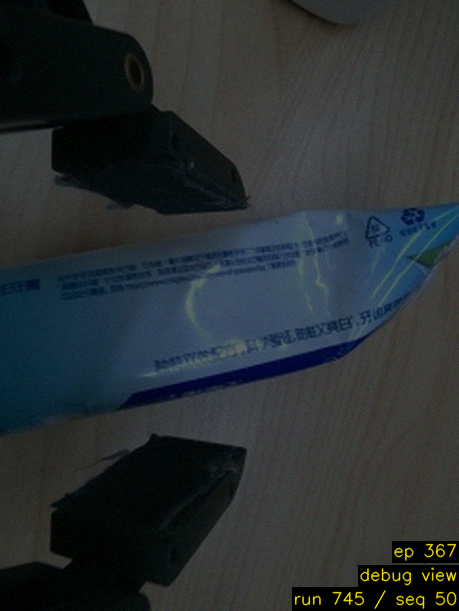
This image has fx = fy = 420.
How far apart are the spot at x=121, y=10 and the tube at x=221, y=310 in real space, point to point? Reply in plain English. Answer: The distance of the spot at x=121, y=10 from the tube at x=221, y=310 is about 0.099 metres.
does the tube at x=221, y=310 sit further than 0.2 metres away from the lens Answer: nope
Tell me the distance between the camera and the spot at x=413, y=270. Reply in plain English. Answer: The z-distance from the camera to the spot at x=413, y=270 is 0.118 metres.
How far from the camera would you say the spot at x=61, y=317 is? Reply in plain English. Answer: From the viewpoint of this photo, the spot at x=61, y=317 is 0.097 metres away.
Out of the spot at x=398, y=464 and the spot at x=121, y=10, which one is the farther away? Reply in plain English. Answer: As for the spot at x=398, y=464 and the spot at x=121, y=10, the farther away is the spot at x=398, y=464.
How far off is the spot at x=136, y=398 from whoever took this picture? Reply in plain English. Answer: The spot at x=136, y=398 sits 0.103 metres from the camera.
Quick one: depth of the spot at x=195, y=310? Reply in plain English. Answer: The spot at x=195, y=310 sits 0.108 metres from the camera.
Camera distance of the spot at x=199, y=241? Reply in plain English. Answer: From the viewpoint of this photo, the spot at x=199, y=241 is 0.114 metres away.
